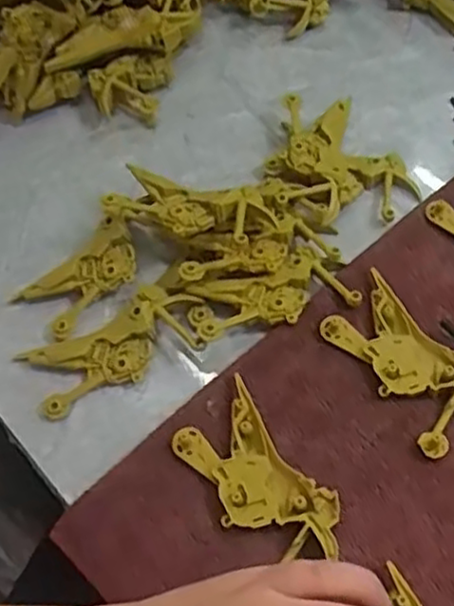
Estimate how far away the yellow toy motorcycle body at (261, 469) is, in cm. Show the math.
Opposite edges: (235, 374), (337, 558)
Physical size ≈ 10.5 cm
Size in the image = √((337 − 235)² + (558 − 374)²) = 210 px
Focal length ≈ 710 px
Distance from the camera = focal length × physical size ÷ size in the image = 710 × 10.5 ÷ 210 = 35.5 cm
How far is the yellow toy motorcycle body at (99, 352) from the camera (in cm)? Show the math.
Opposite edges: (42, 413), (194, 334)
Physical size ≈ 9.5 cm
Size in the image = √((194 − 42)² + (413 − 334)²) = 171 px
Distance from the camera = focal length × physical size ÷ size in the image = 710 × 9.5 ÷ 171 = 39.4 cm
